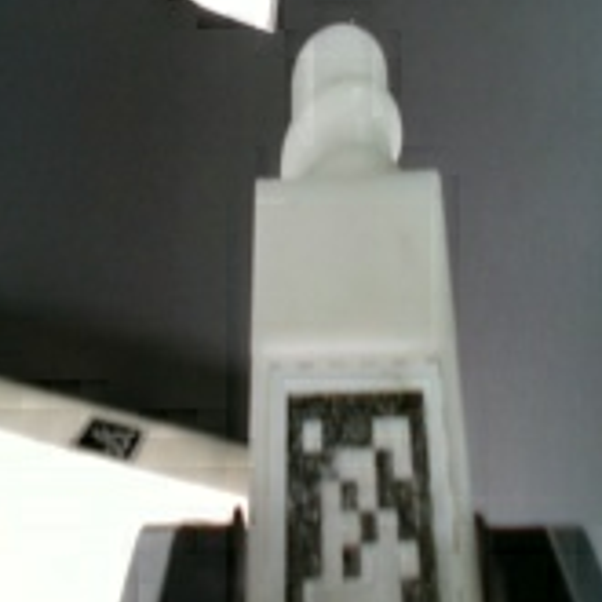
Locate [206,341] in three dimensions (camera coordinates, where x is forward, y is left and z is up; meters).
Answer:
(0.241, 0.039, -0.009)

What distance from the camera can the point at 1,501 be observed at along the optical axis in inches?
9.77

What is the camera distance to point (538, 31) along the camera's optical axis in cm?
22.5

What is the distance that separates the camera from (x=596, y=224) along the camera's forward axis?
0.766 feet

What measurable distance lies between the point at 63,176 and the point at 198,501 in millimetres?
93

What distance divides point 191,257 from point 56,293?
0.056 metres

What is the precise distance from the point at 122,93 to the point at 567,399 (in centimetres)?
19.7

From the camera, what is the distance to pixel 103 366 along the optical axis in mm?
244

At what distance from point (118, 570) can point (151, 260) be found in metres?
0.076

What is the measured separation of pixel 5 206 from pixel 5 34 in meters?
0.038

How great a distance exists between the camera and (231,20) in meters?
0.227

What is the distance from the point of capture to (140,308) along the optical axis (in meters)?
0.240

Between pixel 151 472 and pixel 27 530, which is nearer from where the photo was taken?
pixel 151 472

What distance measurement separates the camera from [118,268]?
23.9 cm

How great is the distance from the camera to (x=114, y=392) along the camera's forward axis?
0.245 meters

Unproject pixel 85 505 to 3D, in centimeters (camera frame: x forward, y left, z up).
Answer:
(24.7, 9.0, -4.8)

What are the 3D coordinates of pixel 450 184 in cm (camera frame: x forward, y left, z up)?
(23.3, -6.1, 2.7)

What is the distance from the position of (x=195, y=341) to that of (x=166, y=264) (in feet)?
0.070

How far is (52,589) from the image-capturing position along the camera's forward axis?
0.826 ft
